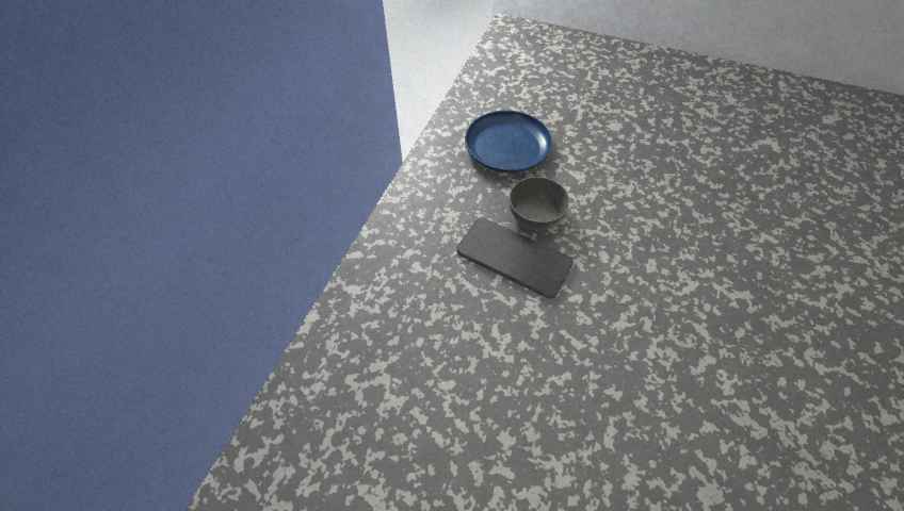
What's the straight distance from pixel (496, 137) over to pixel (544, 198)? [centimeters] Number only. 14.9
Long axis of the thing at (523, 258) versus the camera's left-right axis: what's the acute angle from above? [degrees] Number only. 31
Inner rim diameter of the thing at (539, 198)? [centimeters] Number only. 8.2
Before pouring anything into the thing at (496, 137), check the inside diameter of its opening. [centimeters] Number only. 13.6
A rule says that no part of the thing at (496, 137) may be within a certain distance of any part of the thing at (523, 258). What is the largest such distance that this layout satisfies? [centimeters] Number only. 9.0
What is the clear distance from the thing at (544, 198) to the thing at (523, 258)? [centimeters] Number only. 1.3
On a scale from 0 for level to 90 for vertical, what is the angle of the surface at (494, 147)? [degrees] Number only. 0
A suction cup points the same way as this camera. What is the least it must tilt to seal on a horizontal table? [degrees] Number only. 34
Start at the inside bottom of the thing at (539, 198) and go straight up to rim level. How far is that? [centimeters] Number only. 3.2
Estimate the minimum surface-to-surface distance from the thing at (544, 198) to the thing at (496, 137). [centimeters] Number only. 3.3
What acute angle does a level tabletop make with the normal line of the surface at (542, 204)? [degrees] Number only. 89
